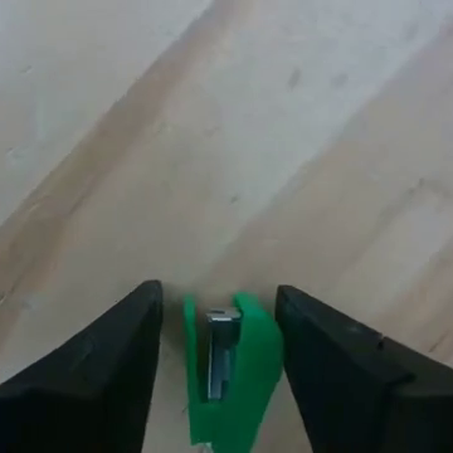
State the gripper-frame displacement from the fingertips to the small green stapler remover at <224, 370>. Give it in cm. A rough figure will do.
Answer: 0 cm right, 1 cm down and 2 cm back
